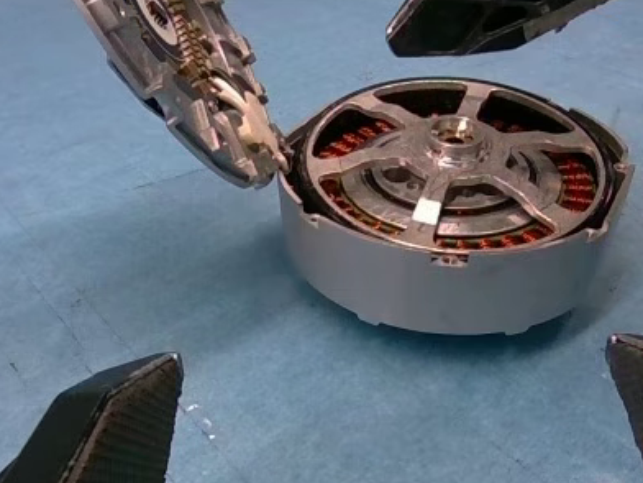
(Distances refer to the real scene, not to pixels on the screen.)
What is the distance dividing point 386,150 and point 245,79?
0.043 m

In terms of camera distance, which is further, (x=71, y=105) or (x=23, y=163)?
(x=71, y=105)

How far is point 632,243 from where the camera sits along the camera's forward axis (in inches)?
7.72

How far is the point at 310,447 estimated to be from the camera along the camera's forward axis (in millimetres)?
140

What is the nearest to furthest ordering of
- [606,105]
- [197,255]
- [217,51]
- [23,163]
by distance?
[217,51] < [197,255] < [23,163] < [606,105]

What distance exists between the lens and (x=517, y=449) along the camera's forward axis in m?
0.139

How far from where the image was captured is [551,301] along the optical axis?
15.2cm

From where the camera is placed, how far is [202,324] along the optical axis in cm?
17.2

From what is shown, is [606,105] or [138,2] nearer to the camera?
[138,2]

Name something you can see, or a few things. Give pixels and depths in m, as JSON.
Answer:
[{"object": "lid", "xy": [155, 18], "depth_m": 0.149}, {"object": "motor housing", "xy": [448, 283], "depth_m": 0.145}, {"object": "spoked rotor", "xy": [456, 176], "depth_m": 0.164}]

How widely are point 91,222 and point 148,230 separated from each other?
20 mm

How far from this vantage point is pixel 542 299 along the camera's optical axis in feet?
0.492

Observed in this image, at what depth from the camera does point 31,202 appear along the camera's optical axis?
0.720ft

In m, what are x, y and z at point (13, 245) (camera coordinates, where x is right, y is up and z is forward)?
(-0.095, -0.001, 0.201)

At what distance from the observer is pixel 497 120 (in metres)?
0.196

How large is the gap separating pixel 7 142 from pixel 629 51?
0.280m

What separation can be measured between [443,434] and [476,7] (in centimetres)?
10.0

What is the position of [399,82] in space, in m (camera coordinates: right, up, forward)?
(0.024, 0.048, 0.200)
